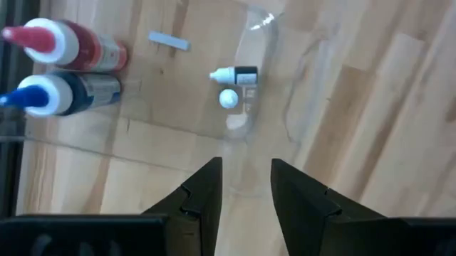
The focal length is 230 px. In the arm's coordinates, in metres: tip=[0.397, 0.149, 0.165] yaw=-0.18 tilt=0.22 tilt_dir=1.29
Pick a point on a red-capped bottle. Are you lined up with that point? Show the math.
Red-capped bottle: at (59, 43)
Where the gripper would land: (236, 129)
Error right in the image ≈ -0.120 m
Error up in the image ≈ 0.071 m
Image right, in the arm's axes = (cos(yaw), sin(yaw)) = (cos(-0.18), sin(-0.18)) = (0.984, -0.179)
Image up, in the arm's axes = (-sin(yaw), cos(yaw)) = (0.179, 0.984)
Move = error right × image right + error up × image up = -0.120 × (0.984, -0.179) + 0.071 × (0.179, 0.984) = (-0.105, 0.091) m
New position = tip + move = (0.397, 0.149) + (-0.105, 0.091) = (0.292, 0.240) m
Distance to move = √((-0.105)² + 0.091²) = 0.139 m
Lined up (within 0.02 m)? 0.139 ≥ 0.02, so no
